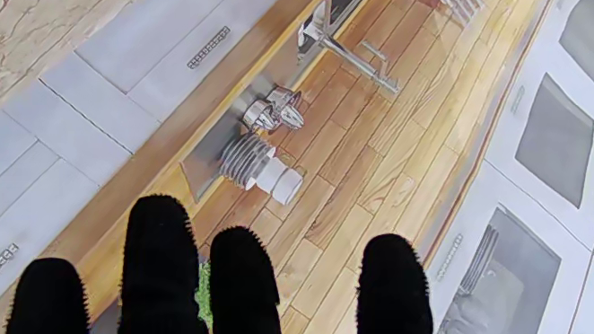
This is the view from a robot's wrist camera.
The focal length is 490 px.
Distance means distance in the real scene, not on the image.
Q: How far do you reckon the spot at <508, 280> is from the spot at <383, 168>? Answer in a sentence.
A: The distance is about 0.210 m.
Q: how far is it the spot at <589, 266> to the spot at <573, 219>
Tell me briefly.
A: Looks like 0.067 m.
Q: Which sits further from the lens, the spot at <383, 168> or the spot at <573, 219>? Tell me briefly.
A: Farther: the spot at <573, 219>
